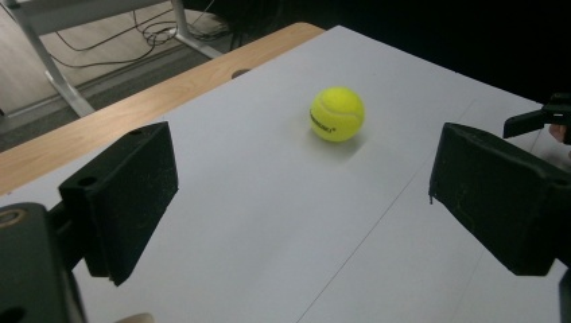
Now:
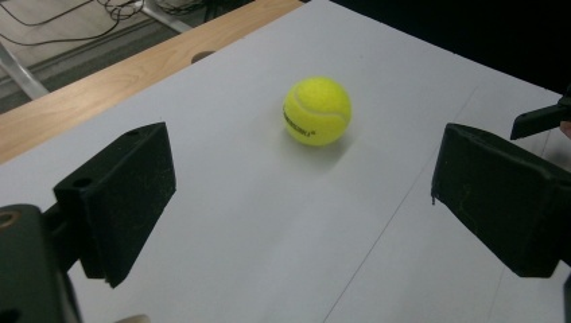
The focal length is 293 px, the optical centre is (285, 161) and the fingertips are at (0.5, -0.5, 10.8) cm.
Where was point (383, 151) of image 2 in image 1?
[391, 148]
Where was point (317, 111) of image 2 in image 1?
[337, 112]
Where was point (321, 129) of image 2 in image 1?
[340, 127]
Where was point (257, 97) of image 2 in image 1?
[287, 104]
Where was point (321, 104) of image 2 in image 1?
[340, 106]
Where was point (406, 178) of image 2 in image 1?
[408, 170]
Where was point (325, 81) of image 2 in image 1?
[344, 89]
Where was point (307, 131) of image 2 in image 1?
[329, 127]
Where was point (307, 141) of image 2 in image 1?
[329, 138]
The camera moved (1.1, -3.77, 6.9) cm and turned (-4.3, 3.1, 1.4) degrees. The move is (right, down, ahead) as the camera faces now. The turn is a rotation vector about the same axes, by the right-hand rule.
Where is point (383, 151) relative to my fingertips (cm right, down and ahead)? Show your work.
In image 1: (391, 148)
Lens distortion: small
Without the rotation = (391, 148) rotated by (4.3, -3.1, -1.4) degrees = (373, 124)
Disparity in y = 124 - 151 = -27 px
Pixels from centre = 124 - 161 = -37 px
Depth = (focal length * move down - pixels from centre * move ahead) / disparity = (293 * (-3.77) - (-37) * 6.9) / (-27) = (-1104.61 - (-255.3)) / (-27) = -849.31 / (-27) = 31.5 cm
Right of the camera = (x - centre x) * depth / focal length = (383 - 285) * 31.5 / 293 = 10.5 cm
Down from the camera = (y - centre y) * depth / focal length = (151 - 161) * 31.5 / 293 = -1.1 cm
Offset = (right, down, depth) - fingertips = (10.5, -1.1, 31.5) - (0.5, -0.5, 10.8) = (10.0, -0.6, 20.7) cm
If I closed now, would that point be between the fingertips? no
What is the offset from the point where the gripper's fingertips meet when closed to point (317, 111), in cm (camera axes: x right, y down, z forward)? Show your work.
In image 1: (337, 112)
Lens distortion: small
Without the rotation = (337, 112) rotated by (4.3, -3.1, -1.4) degrees = (320, 88)
Disparity in y = 88 - 111 = -23 px
Pixels from centre = 88 - 161 = -73 px
Depth = (focal length * move down - pixels from centre * move ahead) / disparity = (293 * (-3.77) - (-73) * 6.9) / (-23) = (-1104.61 - (-503.7)) / (-23) = -600.91 / (-23) = 26.1 cm
Right of the camera = (x - centre x) * depth / focal length = (317 - 285) * 26.1 / 293 = 2.9 cm
Down from the camera = (y - centre y) * depth / focal length = (111 - 161) * 26.1 / 293 = -4.5 cm
Offset = (right, down, depth) - fingertips = (2.9, -4.5, 26.1) - (0.5, -0.5, 10.8) = (2.4, -4.0, 15.3) cm
If I closed now, would that point be between the fingertips? no
